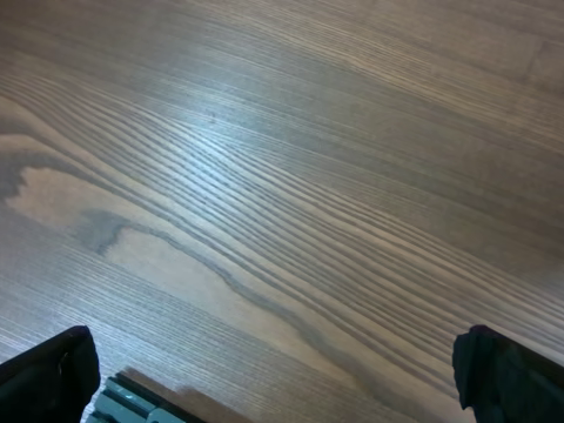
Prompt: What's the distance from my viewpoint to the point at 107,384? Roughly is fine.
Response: Estimated at 340 mm.

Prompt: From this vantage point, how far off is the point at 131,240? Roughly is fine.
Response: The point at 131,240 sits about 371 mm away.

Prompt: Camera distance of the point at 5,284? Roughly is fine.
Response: The depth is 376 mm.

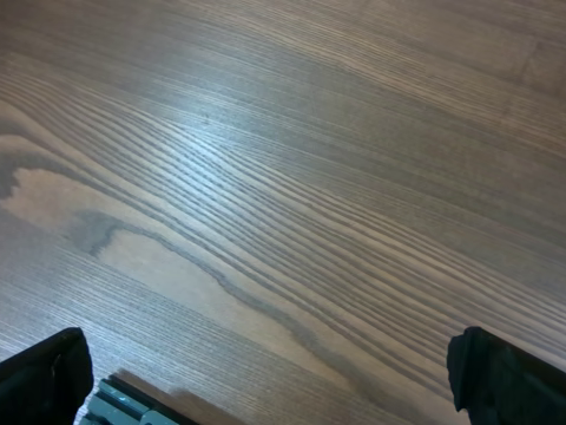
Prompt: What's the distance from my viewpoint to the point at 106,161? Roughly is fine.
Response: Estimated at 386 mm.

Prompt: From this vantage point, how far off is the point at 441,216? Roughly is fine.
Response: The point at 441,216 sits about 348 mm away.

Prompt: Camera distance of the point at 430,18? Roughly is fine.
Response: The depth is 385 mm.

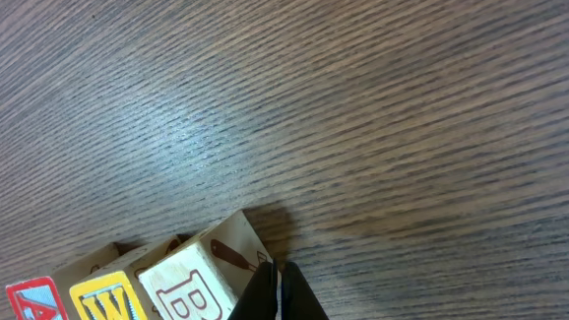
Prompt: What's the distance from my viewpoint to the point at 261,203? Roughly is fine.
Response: Estimated at 116 mm.

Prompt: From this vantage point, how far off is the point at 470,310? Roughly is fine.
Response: The point at 470,310 sits about 101 mm away.

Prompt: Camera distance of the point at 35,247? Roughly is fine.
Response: The depth is 159 mm.

